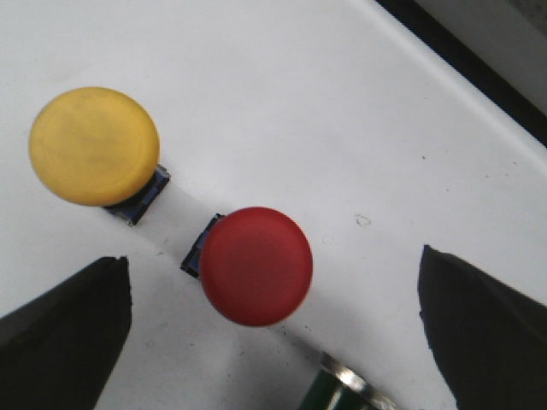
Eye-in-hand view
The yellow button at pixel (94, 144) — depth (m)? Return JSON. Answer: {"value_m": 0.131}
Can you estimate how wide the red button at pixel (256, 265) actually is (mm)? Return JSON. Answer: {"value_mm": 38}
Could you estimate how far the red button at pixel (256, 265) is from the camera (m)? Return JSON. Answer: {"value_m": 0.138}
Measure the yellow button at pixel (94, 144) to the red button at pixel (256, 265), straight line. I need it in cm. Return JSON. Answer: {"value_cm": 6.4}
